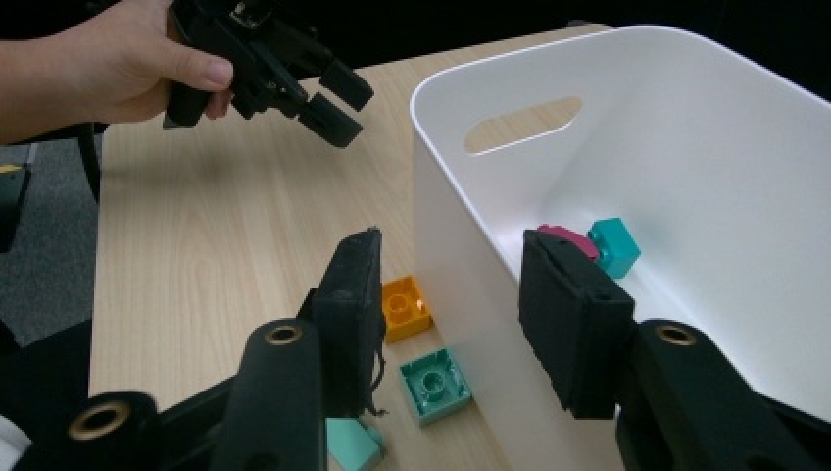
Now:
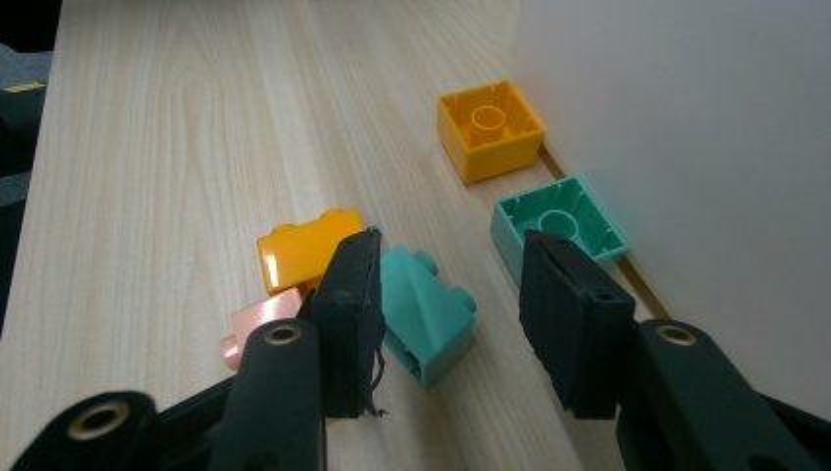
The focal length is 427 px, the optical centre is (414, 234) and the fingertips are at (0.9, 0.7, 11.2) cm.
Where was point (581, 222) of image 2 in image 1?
[447, 378]
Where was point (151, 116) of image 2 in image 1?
[173, 290]
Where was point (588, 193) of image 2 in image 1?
[452, 358]
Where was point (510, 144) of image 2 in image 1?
[411, 323]
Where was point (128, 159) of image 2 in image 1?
[159, 326]
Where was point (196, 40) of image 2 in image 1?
[202, 224]
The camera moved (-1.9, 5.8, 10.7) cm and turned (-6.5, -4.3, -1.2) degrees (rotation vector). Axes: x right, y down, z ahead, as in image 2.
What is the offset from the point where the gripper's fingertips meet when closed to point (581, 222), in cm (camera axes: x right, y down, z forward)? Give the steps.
Match in image 1: (447, 378)
Lens distortion: small
Without the rotation = (447, 378) rotated by (6.5, 4.3, 1.2) degrees = (476, 328)
Shift in y = 328 - 222 = 106 px
Pixels from centre = 328 - 234 = 94 px
Depth = (focal length * move down - pixels from centre * move ahead) / shift = (427 * 5.8 - 94 * 10.7) / 106 = (2476.6 - 1005.8) / 106 = 1470.8 / 106 = 13.9 cm
Right of the camera = (x - centre x) * depth / focal length = (581 - 414) * 13.9 / 427 = 5.4 cm
Down from the camera = (y - centre y) * depth / focal length = (222 - 234) * 13.9 / 427 = -0.4 cm
Offset = (right, down, depth) - fingertips = (5.4, -0.4, 13.9) - (0.9, 0.7, 11.2) = (4.5, -1.1, 2.7) cm
Between the fingers? no
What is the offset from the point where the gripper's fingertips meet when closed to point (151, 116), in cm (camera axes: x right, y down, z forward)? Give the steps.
Match in image 1: (173, 290)
Lens distortion: small
Without the rotation = (173, 290) rotated by (6.5, 4.3, 1.2) degrees = (215, 236)
Shift in y = 236 - 116 = 120 px
Pixels from centre = 236 - 234 = 2 px
Depth = (focal length * move down - pixels from centre * move ahead) / shift = (427 * 5.8 - 2 * 10.7) / 120 = (2476.6 - 21.4) / 120 = 2455.2 / 120 = 20.5 cm
Right of the camera = (x - centre x) * depth / focal length = (151 - 414) * 20.5 / 427 = -12.6 cm
Down from the camera = (y - centre y) * depth / focal length = (116 - 234) * 20.5 / 427 = -5.7 cm
Offset = (right, down, depth) - fingertips = (-12.6, -5.7, 20.5) - (0.9, 0.7, 11.2) = (-13.5, -6.4, 9.3) cm
Between the fingers? no
